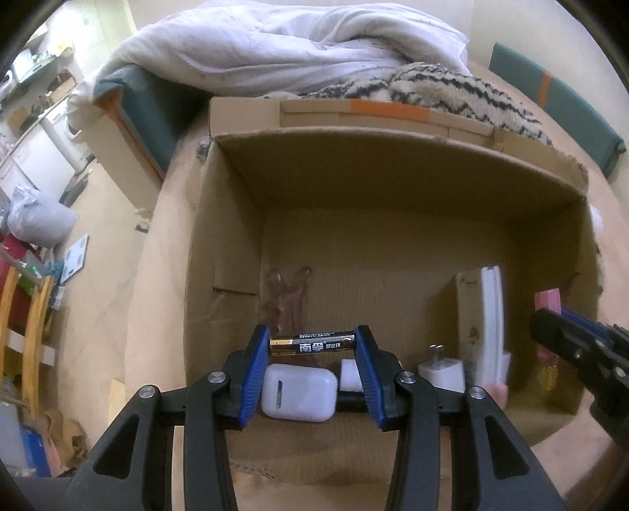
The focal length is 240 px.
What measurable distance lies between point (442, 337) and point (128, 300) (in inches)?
40.66

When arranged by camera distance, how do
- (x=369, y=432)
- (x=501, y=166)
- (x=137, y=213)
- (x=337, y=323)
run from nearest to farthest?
1. (x=501, y=166)
2. (x=369, y=432)
3. (x=337, y=323)
4. (x=137, y=213)

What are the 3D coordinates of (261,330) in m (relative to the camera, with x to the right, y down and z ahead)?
(-0.024, 0.030, 0.113)

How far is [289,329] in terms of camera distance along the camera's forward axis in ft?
0.647

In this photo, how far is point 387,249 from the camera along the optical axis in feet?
0.663

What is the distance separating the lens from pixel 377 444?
0.126 meters

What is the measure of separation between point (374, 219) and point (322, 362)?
0.130 meters

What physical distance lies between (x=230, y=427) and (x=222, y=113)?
0.523 feet

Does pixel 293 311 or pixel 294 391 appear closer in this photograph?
pixel 294 391

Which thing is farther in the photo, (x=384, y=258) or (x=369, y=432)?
(x=384, y=258)

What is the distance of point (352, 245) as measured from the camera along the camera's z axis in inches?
8.08

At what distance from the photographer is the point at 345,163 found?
0.452 ft

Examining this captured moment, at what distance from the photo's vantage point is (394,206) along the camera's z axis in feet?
0.638

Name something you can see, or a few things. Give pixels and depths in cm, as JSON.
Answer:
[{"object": "cardboard box", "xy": [393, 189], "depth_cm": 16.4}]

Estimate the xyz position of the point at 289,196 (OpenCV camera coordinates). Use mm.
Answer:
(-18, -58, 191)

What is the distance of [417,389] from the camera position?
7.0 cm

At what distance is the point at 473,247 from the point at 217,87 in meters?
0.461

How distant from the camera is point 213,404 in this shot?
6.4 cm
